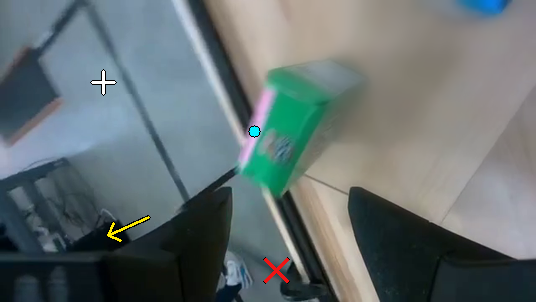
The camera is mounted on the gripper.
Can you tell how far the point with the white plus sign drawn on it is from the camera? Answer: Seen from the camera, the point with the white plus sign drawn on it lies at a depth of 6.1 ft.
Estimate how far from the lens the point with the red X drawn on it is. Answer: The point with the red X drawn on it has a depth from the camera of 5.8 ft.
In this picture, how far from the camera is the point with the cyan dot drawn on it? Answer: The point with the cyan dot drawn on it sits 0.5 ft from the camera.
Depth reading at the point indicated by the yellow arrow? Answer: The scene depth at the point indicated by the yellow arrow is 8.1 ft.
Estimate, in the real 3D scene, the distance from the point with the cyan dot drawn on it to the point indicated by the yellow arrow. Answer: The distance of the point with the cyan dot drawn on it from the point indicated by the yellow arrow is about 9.4 ft.
